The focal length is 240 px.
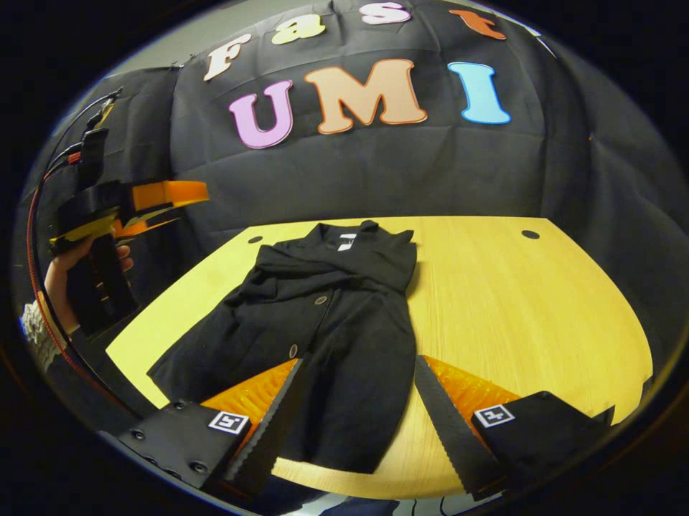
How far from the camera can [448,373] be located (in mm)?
106

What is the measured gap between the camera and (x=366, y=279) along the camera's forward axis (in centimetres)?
36.0

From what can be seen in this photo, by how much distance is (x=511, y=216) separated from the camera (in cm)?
64.5

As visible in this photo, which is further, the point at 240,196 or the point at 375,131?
the point at 240,196

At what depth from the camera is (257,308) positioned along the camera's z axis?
365mm

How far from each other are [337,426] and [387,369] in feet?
0.291

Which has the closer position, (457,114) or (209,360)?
(209,360)

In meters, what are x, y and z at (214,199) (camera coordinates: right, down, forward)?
(-0.573, -0.308, 0.907)

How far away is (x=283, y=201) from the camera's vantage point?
2.805 feet

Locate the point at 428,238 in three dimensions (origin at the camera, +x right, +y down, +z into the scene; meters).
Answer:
(0.191, -0.055, 0.518)

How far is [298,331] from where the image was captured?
293 mm

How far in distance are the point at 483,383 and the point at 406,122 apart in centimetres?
76.2

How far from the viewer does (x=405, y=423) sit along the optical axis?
16.2 cm

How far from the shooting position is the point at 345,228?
0.615 meters

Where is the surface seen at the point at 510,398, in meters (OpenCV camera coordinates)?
(0.077, 0.071, 0.069)

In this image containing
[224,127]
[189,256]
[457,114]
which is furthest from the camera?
[189,256]

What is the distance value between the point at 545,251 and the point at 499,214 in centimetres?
32.3

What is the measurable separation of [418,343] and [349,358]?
0.280 ft

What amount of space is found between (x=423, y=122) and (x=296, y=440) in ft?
2.772

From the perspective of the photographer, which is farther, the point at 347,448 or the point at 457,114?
the point at 457,114

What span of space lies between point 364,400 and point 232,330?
0.229m

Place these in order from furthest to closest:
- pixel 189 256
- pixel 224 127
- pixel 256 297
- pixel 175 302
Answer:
pixel 189 256, pixel 224 127, pixel 175 302, pixel 256 297

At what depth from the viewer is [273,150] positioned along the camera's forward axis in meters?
0.758
